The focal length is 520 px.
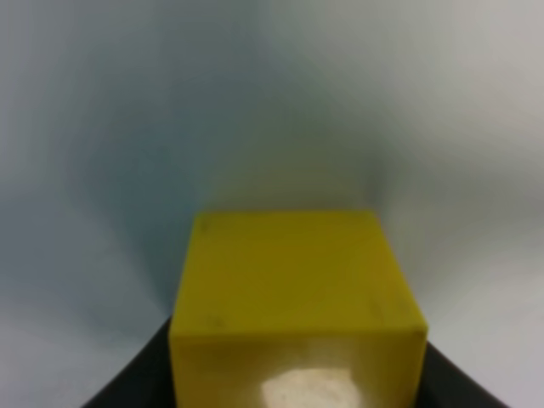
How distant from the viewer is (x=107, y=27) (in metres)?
0.088

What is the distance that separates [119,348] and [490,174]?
3.50 inches

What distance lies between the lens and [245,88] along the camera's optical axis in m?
0.094

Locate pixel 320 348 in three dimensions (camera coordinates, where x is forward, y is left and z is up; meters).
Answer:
(0.078, -0.007, -0.022)

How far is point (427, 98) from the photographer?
98 millimetres

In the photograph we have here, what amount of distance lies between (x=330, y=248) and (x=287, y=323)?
2.1cm

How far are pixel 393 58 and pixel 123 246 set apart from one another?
6.5 centimetres

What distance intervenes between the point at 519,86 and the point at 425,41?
2.1 cm

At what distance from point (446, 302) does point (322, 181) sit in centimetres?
4.3

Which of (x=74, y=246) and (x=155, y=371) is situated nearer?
(x=155, y=371)

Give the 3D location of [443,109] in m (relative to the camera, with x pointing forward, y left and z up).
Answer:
(0.099, -0.033, 0.017)

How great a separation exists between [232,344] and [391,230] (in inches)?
1.89

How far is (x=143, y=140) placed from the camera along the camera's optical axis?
3.84 inches

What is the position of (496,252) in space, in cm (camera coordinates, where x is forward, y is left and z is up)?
(11.4, -4.9, -1.1)

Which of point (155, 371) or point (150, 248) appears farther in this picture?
point (150, 248)

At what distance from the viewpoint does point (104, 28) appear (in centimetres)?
8.8

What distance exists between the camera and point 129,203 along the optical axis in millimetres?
103

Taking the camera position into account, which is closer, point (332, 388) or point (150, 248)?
point (332, 388)

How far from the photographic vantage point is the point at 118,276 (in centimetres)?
11.0

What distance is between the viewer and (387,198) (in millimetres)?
107

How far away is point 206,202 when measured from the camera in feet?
0.343
